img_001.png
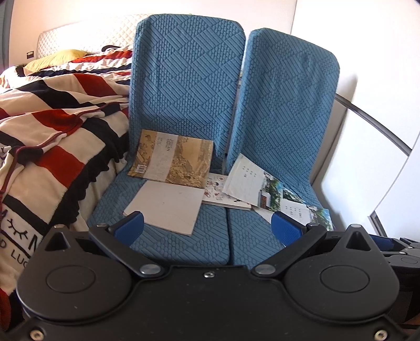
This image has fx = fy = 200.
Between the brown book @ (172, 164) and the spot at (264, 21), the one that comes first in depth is the brown book @ (172, 164).
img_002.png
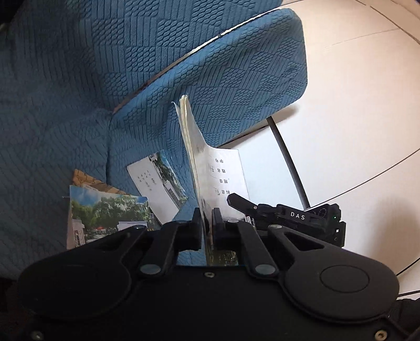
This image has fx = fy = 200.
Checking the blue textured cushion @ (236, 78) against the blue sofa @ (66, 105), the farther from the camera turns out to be the blue textured cushion.
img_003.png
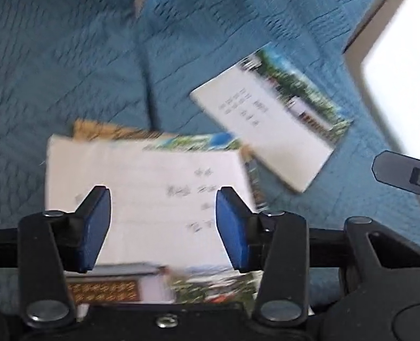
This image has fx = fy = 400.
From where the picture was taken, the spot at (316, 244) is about 0.099m away.
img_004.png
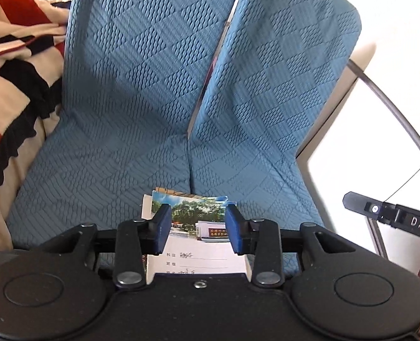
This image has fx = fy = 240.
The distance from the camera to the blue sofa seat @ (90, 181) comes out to 0.458m.
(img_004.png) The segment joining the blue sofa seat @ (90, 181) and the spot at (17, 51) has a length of 0.354m.
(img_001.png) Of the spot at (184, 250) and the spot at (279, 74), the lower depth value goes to the spot at (184, 250).
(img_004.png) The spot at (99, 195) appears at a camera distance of 0.446m.
